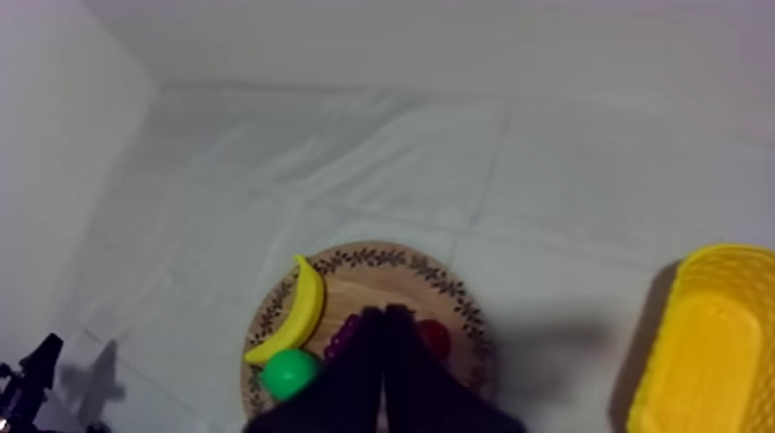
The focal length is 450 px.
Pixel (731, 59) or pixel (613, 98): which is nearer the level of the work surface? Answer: pixel (613, 98)
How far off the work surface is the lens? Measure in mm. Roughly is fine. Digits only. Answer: 482
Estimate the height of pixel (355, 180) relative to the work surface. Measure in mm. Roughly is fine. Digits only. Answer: 0
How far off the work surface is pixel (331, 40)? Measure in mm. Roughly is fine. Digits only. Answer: 93
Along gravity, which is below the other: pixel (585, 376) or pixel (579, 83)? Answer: pixel (585, 376)
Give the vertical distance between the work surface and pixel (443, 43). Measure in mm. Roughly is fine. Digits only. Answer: 87
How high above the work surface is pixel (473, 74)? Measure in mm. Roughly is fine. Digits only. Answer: 37
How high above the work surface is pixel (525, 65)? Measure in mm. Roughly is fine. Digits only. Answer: 59
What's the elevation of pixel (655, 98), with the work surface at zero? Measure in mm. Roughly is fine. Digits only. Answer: 31
